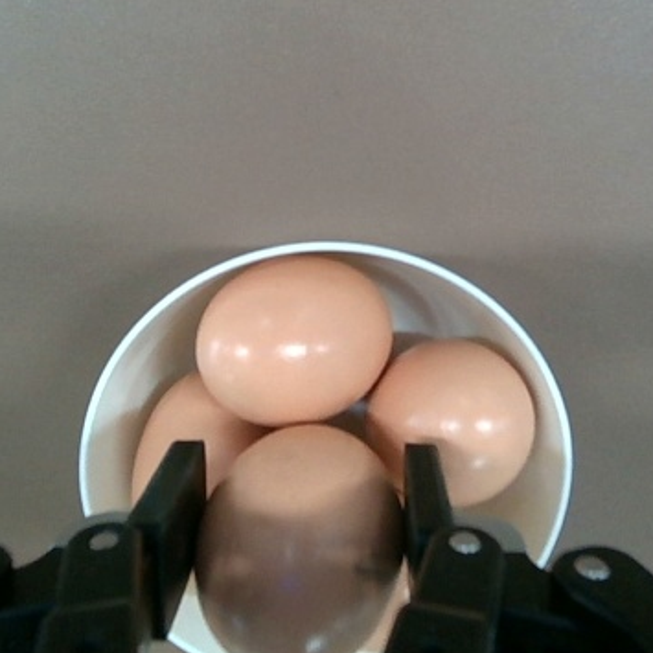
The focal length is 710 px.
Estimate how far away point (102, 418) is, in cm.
17.4
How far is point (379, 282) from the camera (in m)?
0.201
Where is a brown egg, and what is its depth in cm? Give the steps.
Position in the image: (449, 394)
Opposite edges: (371, 392), (530, 445)
Size in pixels = √((530 - 371)² + (445 - 392)²) = 168 px
Actual size ≈ 4.2 cm
Depth = focal length · actual size / size in pixels = 710 · 4.2 / 168 = 17.8 cm
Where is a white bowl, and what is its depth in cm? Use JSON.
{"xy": [433, 302], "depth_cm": 20.1}
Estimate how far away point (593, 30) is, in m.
0.200
